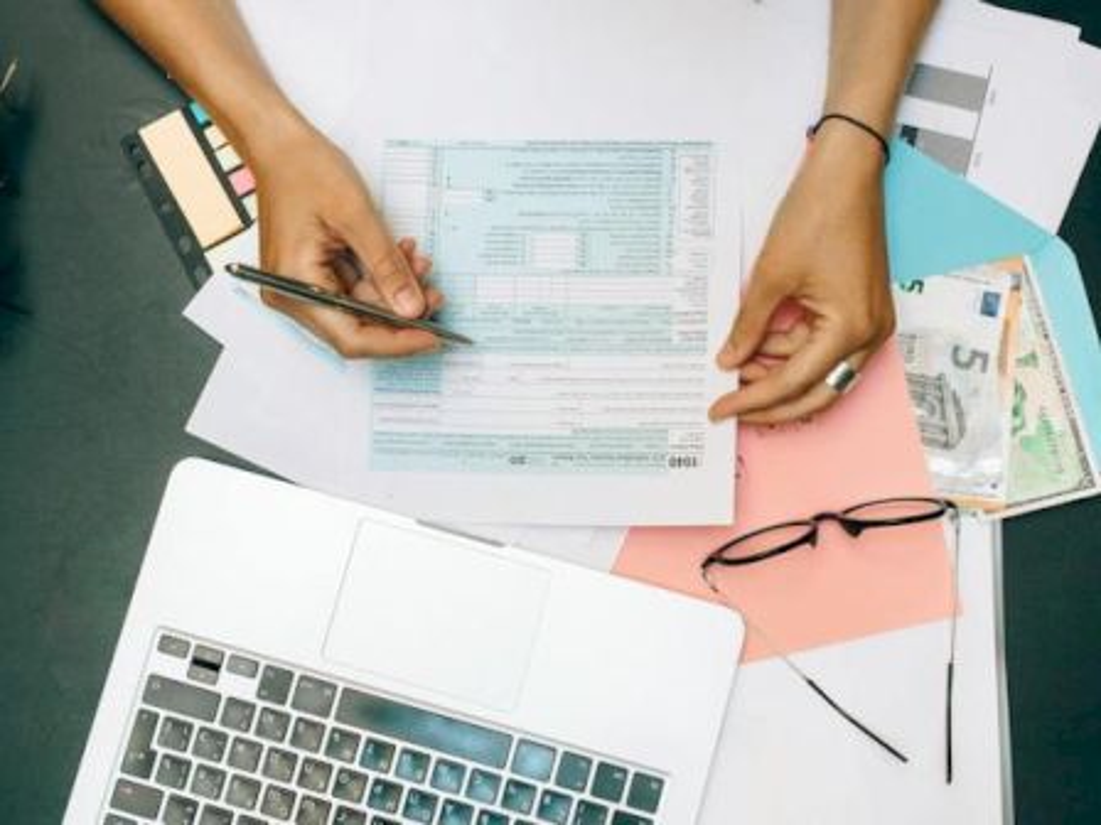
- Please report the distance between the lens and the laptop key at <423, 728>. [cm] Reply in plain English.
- 94.0 centimeters.
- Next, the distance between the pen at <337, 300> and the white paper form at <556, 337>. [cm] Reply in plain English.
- 12.6 centimeters
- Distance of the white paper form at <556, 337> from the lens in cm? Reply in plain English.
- I'd estimate 96.9 centimeters.
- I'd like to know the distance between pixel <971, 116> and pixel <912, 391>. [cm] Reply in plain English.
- It comes to 16.1 centimeters.
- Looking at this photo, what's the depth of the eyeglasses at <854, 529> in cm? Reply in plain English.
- Roughly 96.4 centimeters from the viewpoint.
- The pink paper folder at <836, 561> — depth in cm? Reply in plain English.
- 97.1 centimeters, roughly.
